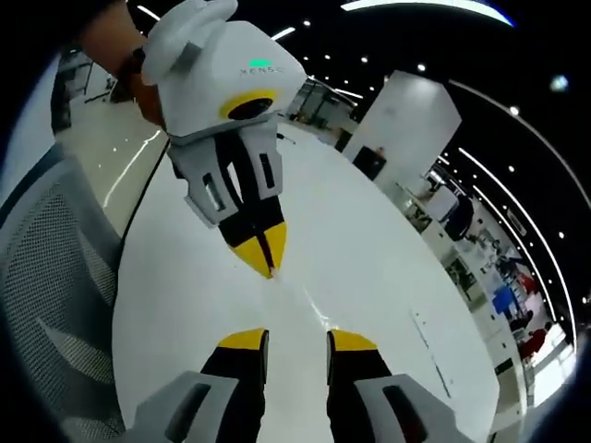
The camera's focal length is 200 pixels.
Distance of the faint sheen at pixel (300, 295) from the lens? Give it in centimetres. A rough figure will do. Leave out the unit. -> 31
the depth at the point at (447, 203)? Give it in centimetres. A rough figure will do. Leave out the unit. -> 165
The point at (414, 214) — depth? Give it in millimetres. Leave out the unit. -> 3029
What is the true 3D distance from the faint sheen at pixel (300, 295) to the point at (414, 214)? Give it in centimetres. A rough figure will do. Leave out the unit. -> 346
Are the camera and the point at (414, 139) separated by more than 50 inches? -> Yes
